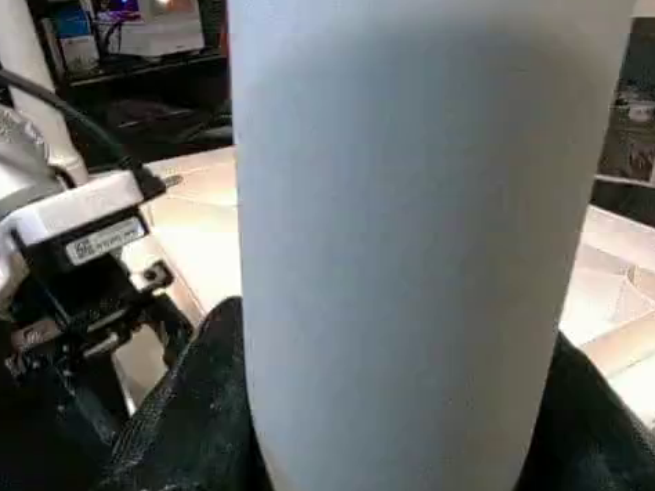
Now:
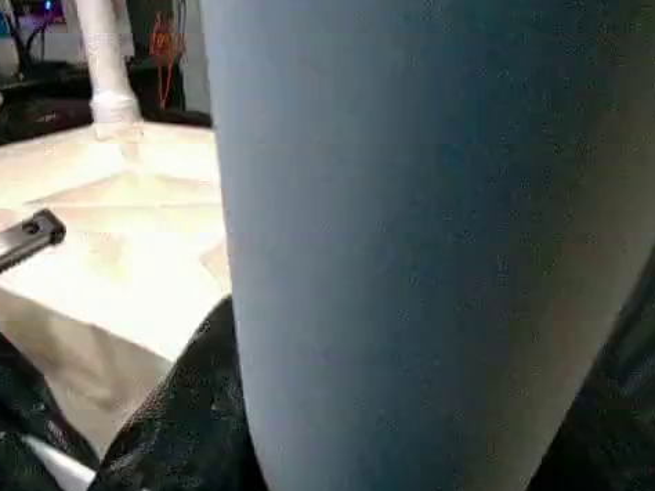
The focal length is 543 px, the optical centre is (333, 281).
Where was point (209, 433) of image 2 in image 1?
on the gripper
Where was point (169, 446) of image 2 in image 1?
on the gripper
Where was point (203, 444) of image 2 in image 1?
on the gripper
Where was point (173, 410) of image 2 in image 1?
on the gripper
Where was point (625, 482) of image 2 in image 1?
on the gripper
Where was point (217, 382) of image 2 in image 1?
on the gripper
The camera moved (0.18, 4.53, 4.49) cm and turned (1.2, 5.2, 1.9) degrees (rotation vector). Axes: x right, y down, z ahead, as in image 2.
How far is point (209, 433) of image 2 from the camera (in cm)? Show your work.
Same point in image 1: it moves with the camera, so can't triangulate
Depth: about 6.7 cm
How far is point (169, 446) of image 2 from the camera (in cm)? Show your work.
Same point in image 1: it moves with the camera, so can't triangulate
Depth: about 6.4 cm
